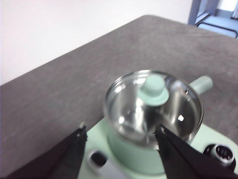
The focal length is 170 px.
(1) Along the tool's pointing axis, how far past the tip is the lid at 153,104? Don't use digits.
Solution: Twelve centimetres.
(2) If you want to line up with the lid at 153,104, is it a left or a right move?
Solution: Right.
